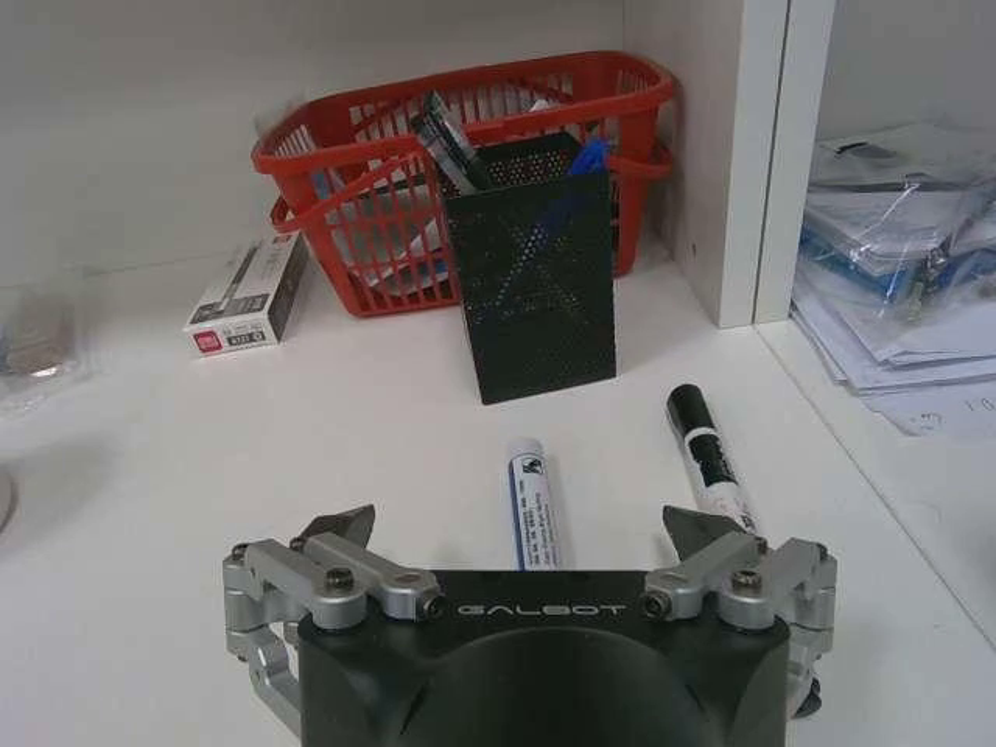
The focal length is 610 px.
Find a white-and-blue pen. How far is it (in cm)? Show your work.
Location: (529, 501)
Edge pixels: (510, 508), (552, 503)
Size in the image = sqrt((552 - 510)^2 + (508 - 503)^2) = 42 px
True size ≈ 1.6 cm
Distance from the camera = focal length * true size / size in the image = 610 * 1.6 / 42 = 23.2 cm
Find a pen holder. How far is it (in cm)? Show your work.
Location: (529, 280)
Edge pixels: (461, 296), (613, 268)
Size in the image = sqrt((613 - 461)^2 + (296 - 268)^2) = 155 px
True size ≈ 7.1 cm
Distance from the camera = focal length * true size / size in the image = 610 * 7.1 / 155 = 27.9 cm
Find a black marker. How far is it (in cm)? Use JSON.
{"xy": [708, 456], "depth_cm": 24.6}
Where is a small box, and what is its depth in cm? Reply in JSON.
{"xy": [249, 288], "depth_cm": 42.5}
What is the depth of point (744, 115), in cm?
27.2
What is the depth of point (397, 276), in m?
0.38
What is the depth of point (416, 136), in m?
0.30
